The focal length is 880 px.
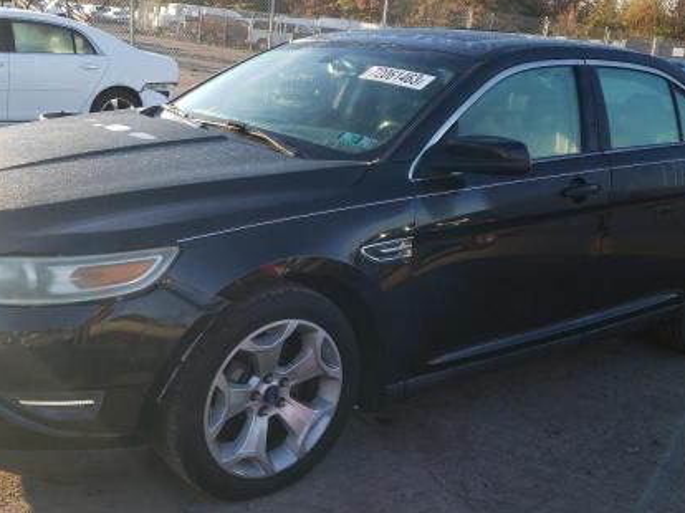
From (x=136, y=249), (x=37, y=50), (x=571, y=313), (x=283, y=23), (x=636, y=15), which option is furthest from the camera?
(x=636, y=15)

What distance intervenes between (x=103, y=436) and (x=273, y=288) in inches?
28.7

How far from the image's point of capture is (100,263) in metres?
2.67

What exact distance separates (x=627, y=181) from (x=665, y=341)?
1.32m

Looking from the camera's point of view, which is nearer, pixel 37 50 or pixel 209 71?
pixel 37 50

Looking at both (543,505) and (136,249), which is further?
(543,505)

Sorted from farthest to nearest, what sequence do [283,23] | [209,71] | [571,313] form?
[283,23] > [209,71] > [571,313]

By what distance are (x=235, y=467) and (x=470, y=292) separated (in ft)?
3.92

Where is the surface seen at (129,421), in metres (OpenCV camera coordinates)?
(-0.68, 0.52, 2.77)

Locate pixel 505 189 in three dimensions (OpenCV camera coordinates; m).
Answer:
(0.68, -0.28, 3.65)

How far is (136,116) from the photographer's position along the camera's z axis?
13.8ft

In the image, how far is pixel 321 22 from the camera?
37.0m

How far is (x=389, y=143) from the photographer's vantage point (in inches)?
136

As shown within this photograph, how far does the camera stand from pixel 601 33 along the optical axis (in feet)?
117

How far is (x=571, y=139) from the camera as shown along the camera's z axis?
4.05 meters

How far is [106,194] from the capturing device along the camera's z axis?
288 cm

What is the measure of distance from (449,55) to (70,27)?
23.5 ft

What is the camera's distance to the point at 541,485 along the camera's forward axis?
349cm

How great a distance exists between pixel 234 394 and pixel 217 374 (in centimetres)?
15

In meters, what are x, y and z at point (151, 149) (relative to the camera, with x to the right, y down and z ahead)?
(-0.75, -0.42, 3.46)

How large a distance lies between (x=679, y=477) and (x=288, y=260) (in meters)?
1.95

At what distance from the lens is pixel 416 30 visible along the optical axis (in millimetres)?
4485

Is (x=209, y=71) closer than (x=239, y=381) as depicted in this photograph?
No
